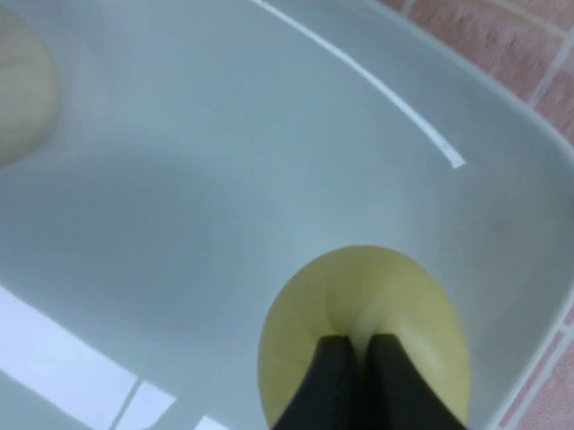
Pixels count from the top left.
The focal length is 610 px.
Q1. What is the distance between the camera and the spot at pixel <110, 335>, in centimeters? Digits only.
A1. 21.5

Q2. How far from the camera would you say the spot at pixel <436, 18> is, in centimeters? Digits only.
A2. 18.9

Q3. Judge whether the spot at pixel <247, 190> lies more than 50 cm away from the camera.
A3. no

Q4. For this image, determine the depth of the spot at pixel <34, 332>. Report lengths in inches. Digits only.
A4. 8.7

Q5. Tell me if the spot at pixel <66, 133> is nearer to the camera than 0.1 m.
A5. no

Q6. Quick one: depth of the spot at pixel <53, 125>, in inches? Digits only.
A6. 8.4

